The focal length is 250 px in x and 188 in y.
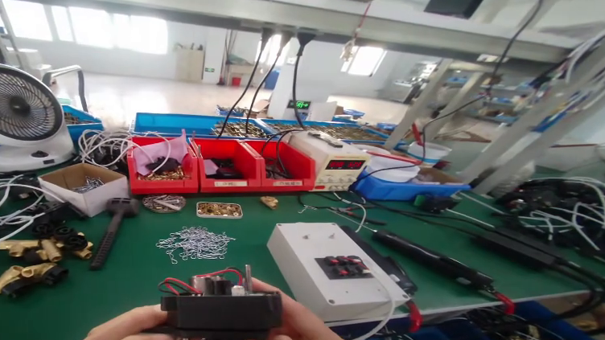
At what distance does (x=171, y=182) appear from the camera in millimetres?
552

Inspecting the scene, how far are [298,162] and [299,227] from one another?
36.5 cm

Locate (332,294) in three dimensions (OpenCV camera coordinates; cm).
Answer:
(4.4, 20.8, 31.8)

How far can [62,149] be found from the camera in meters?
0.602

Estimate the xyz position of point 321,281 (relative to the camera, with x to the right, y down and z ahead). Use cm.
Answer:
(3.2, 19.8, 33.9)

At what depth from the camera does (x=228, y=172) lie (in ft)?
2.383

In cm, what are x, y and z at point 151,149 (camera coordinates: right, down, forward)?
(-37.7, -8.7, 61.3)

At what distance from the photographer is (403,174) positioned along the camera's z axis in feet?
2.729

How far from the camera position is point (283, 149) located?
855 millimetres

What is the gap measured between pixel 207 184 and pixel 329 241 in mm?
333

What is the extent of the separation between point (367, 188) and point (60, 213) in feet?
2.544

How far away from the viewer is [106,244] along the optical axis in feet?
1.077

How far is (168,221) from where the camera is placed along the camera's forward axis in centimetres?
46.9

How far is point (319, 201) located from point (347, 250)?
321 millimetres

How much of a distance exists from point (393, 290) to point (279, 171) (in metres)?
0.553

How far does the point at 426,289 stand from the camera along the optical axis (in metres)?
0.506

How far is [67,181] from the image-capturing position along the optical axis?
17.96 inches

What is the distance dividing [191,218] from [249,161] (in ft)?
0.903
